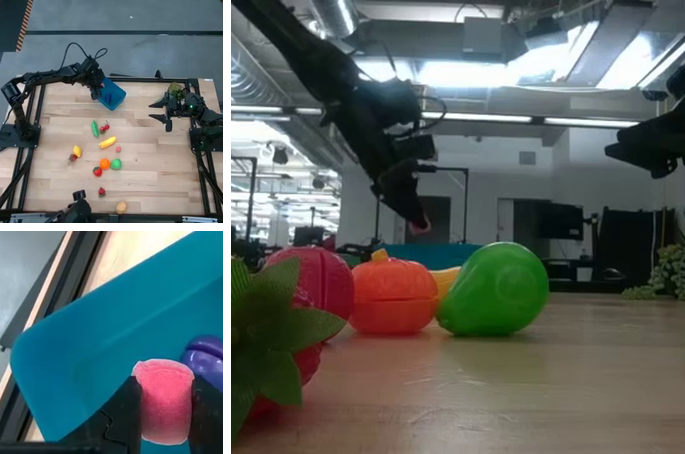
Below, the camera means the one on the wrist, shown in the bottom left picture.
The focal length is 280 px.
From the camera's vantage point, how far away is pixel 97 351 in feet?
0.70

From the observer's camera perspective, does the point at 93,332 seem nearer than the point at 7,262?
Yes

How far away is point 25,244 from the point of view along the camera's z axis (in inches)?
52.86

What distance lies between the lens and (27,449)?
0.119 feet

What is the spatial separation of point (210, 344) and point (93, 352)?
0.290 ft

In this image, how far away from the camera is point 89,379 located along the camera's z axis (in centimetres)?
20.8

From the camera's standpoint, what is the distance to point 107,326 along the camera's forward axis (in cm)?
20.8

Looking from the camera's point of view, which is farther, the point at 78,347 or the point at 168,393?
the point at 78,347

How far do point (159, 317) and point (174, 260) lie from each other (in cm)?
5.4

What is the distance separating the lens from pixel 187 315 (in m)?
0.21

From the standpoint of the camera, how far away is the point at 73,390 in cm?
20.4

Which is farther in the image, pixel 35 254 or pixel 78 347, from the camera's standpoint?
pixel 35 254

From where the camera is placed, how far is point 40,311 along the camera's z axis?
0.710 feet

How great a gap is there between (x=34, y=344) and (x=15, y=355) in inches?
0.65

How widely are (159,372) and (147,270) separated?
9.3 centimetres

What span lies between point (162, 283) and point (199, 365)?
0.211ft

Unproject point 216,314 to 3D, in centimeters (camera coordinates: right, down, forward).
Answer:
(8.2, -2.2, 20.8)

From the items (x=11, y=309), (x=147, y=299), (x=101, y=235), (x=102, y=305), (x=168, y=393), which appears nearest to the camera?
(x=168, y=393)

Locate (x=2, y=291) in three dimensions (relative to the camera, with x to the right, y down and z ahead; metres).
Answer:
(-0.480, -0.229, 1.289)

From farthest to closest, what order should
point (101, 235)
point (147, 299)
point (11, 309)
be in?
1. point (11, 309)
2. point (101, 235)
3. point (147, 299)

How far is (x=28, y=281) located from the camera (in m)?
1.28

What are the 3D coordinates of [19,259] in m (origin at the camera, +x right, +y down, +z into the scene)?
(-0.421, -0.383, 1.324)

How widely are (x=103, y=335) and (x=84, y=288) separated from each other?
0.05 metres
